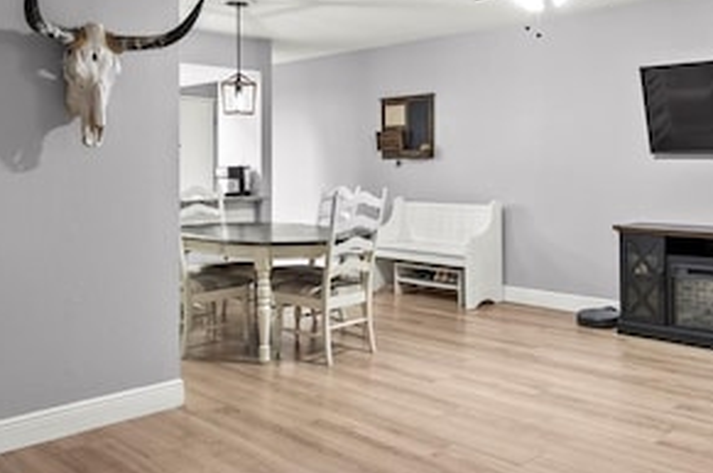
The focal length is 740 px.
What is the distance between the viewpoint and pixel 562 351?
16.2ft

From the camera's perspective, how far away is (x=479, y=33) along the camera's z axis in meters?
6.66

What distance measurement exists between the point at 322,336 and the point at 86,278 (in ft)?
6.41

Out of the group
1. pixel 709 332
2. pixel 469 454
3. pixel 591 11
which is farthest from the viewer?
pixel 591 11

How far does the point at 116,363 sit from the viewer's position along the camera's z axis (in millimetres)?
3793

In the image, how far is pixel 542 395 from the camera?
4029mm

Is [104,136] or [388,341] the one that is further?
[388,341]

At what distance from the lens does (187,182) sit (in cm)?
787

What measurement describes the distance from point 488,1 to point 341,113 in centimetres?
299

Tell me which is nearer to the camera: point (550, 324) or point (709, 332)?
point (709, 332)

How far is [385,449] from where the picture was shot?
132 inches

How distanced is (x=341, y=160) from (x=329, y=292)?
139 inches

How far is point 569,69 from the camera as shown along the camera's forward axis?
5964 mm

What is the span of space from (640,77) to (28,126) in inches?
165

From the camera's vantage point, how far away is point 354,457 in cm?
329

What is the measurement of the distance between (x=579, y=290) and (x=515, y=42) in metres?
2.22

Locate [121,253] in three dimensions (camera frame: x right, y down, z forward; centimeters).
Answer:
(-114, 7, 377)

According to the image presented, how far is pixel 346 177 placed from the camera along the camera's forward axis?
8157mm

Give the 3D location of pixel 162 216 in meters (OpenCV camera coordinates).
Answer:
(-0.98, -0.11, 3.90)

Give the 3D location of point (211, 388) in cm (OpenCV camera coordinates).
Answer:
(-79, 84, 432)

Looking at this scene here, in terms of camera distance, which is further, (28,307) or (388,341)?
(388,341)

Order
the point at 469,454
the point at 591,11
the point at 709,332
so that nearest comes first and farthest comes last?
the point at 469,454
the point at 709,332
the point at 591,11

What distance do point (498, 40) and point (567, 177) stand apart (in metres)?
1.43
